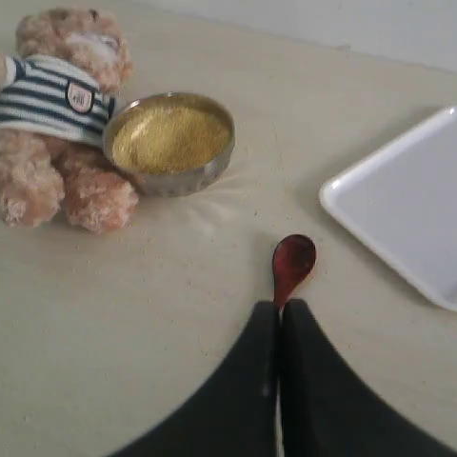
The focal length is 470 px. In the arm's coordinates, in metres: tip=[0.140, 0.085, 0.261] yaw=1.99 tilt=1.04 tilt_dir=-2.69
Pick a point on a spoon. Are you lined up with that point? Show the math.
Spoon: at (294, 261)
Going straight down, the gripper lands: below the image
Offset right in the image ≈ 0.004 m
Offset up in the image ≈ 0.196 m
Image right, in the arm's axes = (cos(yaw), sin(yaw)) = (cos(1.99), sin(1.99)) = (-0.407, 0.913)
Image up, in the arm's axes = (-sin(yaw), cos(yaw)) = (-0.913, -0.407)
Move = offset right × image right + offset up × image up = 0.004 × (-0.407, 0.913) + 0.196 × (-0.913, -0.407) = (-0.181, -0.076) m
Target = tip + move = (0.140, 0.085) + (-0.181, -0.076) = (-0.041, 0.009) m
Distance to move = √((-0.181)² + (-0.076)²) = 0.196 m
Lined up (within 0.02 m)? 0.196 ≥ 0.02, so no
